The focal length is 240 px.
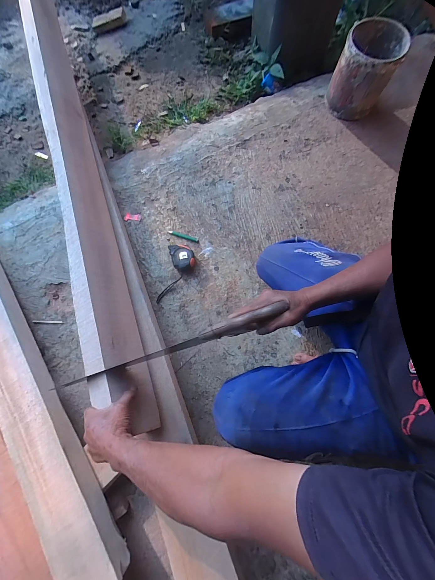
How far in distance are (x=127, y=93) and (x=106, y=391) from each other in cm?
126.6

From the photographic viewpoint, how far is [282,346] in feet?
2.372

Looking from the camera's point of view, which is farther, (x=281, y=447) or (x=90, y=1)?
(x=90, y=1)

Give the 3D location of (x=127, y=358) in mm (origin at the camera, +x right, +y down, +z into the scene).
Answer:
(-204, 156, 550)

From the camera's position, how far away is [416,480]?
0.161 metres

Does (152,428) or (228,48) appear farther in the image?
(228,48)

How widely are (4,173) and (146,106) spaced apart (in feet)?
2.180

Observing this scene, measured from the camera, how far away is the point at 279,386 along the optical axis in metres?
0.421

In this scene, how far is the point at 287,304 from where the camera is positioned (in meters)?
0.425

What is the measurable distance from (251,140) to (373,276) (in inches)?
27.68

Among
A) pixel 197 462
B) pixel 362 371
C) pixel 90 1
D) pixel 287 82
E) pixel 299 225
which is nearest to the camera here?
pixel 197 462

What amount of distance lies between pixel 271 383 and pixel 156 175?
78.4 centimetres

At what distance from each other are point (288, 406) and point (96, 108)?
1.391 metres

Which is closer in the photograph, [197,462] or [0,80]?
[197,462]

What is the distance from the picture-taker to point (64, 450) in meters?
0.581

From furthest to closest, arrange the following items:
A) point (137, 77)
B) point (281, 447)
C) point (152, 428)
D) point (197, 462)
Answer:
point (137, 77)
point (152, 428)
point (281, 447)
point (197, 462)

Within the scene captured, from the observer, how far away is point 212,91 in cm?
104.3

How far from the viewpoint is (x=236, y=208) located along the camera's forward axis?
829mm

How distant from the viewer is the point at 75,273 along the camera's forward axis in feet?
1.888

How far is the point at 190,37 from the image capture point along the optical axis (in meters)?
1.188

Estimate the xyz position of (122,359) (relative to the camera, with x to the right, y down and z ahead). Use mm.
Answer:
(-212, 155, 539)

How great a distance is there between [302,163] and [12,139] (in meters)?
1.233

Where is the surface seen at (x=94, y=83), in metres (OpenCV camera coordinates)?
(-0.571, -0.957, 1.123)
